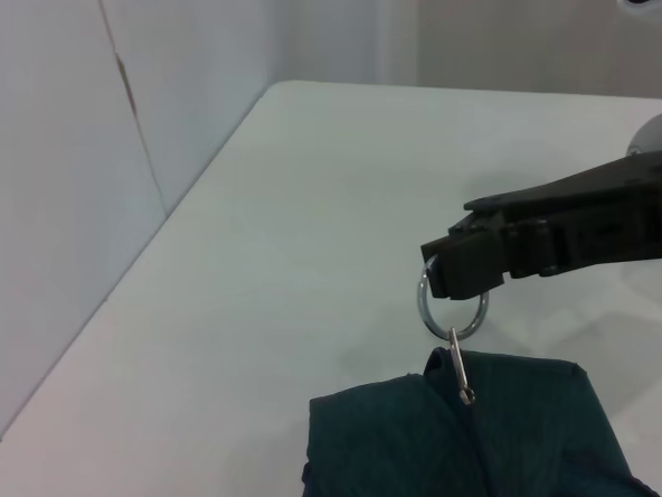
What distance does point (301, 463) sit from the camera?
0.397 meters

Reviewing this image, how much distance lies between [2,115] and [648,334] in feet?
1.377

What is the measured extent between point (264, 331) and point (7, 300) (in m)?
0.165

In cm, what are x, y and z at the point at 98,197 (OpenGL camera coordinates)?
(-16.5, 3.6, -48.7)

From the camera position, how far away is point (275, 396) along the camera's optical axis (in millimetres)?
435

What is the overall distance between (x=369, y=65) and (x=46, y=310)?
0.795 metres

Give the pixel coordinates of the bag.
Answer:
(478, 465)

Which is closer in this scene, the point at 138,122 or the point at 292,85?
the point at 138,122

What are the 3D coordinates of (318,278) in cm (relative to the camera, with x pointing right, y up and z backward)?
(-1.0, -2.3, -51.8)

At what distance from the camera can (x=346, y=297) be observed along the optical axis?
50.0 cm

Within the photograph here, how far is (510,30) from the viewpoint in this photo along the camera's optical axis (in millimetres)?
1229

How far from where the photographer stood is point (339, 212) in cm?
58.0

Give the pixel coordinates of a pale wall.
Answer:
[65,150]

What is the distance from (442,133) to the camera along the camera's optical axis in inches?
26.20

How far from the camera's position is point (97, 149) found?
1.562 feet

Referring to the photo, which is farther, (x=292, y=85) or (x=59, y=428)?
(x=292, y=85)

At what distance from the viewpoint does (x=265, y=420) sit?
0.422 meters

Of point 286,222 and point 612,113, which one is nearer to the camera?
point 286,222

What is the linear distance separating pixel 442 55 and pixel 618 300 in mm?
960
